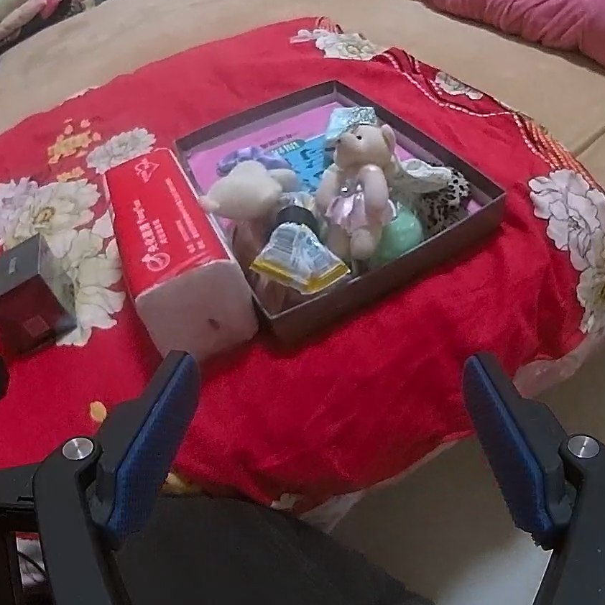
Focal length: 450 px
Could you estimate how far the teddy bear seen at (353, 200) is from the camera? (Unit: centimeters) Number only.
=> 31.8
How long does the teddy bear seen at (353, 200) measure from end to end? (Unit: centimeters) Number only.
=> 10.3
How much distance separates the camera from the dark box seen at (30, 301)? (Unit: centimeters) Number only.
=> 33.0
